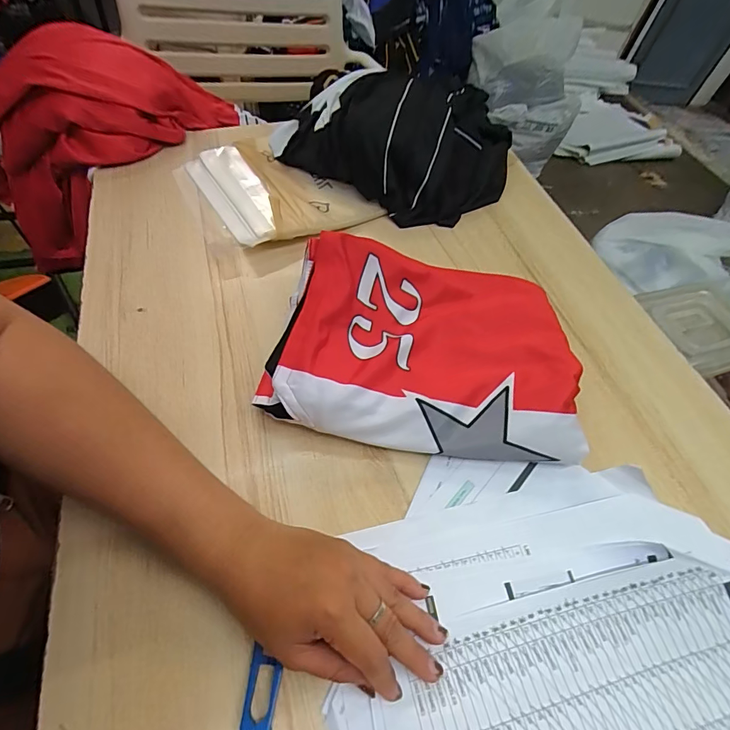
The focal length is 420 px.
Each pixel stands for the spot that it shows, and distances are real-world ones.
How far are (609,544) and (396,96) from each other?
0.53m

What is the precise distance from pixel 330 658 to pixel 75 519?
0.22m

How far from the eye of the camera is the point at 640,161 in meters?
2.20

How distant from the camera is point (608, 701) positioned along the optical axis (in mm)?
266

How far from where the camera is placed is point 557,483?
1.154 feet

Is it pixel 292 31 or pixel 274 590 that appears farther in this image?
pixel 292 31

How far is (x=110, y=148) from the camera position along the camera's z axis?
0.56 metres

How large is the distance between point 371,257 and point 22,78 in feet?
1.76

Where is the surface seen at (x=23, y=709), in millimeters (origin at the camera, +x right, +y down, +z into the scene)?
(-242, 244, 295)

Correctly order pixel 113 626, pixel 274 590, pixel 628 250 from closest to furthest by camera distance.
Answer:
pixel 274 590 → pixel 113 626 → pixel 628 250

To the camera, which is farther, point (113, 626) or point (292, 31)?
point (292, 31)

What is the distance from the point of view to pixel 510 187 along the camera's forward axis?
0.58 meters

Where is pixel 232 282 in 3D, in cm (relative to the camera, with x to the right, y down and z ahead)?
(-14.7, -9.2, 46.3)

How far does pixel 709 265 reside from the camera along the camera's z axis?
1307 millimetres

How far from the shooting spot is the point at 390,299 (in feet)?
1.28

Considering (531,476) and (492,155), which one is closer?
(531,476)

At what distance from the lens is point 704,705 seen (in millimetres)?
268

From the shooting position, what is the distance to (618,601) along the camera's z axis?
294 millimetres

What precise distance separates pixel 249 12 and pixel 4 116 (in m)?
0.62

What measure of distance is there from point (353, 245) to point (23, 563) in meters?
0.39

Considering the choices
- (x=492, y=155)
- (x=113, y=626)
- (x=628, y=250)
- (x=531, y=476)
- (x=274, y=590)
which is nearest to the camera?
(x=274, y=590)

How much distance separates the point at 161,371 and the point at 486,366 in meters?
0.30

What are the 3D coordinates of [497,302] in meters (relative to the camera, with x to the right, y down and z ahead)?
(0.129, -0.061, 0.407)
